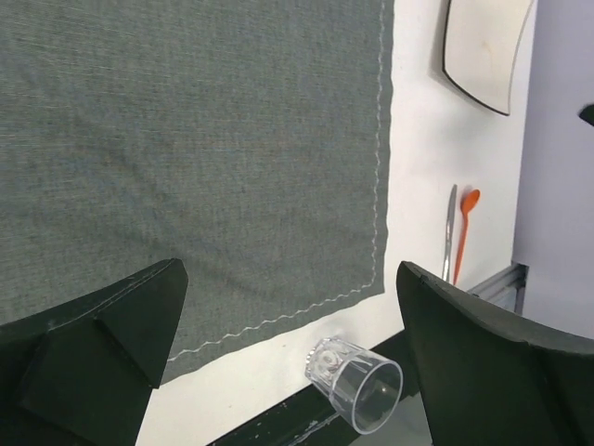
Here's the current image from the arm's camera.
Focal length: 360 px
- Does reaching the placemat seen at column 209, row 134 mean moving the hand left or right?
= left
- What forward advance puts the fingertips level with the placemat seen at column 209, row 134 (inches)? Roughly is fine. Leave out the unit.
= 7
